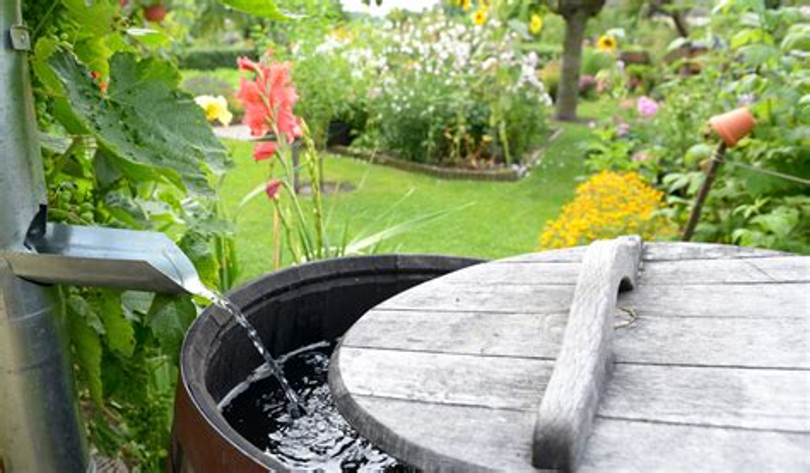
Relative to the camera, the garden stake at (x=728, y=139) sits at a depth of 4.1m.
